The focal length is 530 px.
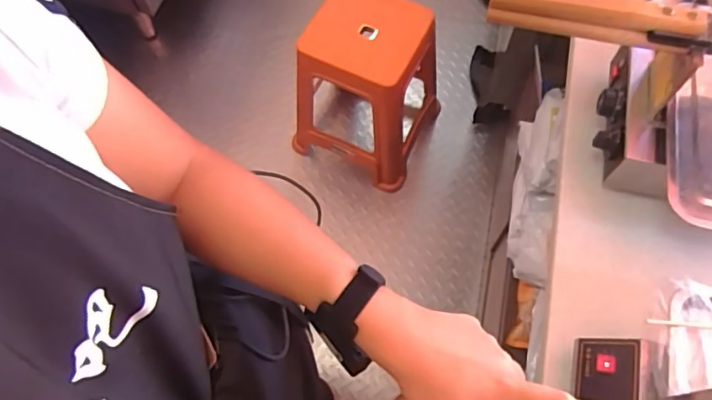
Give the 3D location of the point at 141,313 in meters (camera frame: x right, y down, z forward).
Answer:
(-0.119, 0.063, 0.306)

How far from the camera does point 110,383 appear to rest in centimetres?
29.7

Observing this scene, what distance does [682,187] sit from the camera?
0.638m

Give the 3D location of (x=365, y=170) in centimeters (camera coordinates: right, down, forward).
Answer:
(3.0, -9.1, 159.8)

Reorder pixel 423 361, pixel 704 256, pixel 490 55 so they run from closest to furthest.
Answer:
pixel 423 361
pixel 704 256
pixel 490 55

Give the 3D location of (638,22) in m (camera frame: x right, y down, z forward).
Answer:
(0.322, -0.203, 0.575)

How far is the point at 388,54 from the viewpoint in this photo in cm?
126.5

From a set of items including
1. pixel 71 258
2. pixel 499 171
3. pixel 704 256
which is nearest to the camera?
pixel 71 258

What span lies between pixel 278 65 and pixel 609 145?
4.300 feet

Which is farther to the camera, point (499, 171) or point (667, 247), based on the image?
point (499, 171)

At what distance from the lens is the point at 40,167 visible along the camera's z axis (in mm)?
260

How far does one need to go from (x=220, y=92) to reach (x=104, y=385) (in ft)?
5.388

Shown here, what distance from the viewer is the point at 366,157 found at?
1518mm

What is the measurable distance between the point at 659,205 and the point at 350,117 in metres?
1.132

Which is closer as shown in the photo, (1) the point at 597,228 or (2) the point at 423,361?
(2) the point at 423,361

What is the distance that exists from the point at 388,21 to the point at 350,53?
0.425 feet

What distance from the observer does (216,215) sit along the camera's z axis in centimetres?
41.7

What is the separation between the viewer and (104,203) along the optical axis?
29.2 centimetres

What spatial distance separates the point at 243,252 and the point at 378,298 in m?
0.112

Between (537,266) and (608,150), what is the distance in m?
0.359

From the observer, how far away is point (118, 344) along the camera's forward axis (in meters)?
0.301

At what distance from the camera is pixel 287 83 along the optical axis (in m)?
1.759

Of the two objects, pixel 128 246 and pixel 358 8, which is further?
pixel 358 8
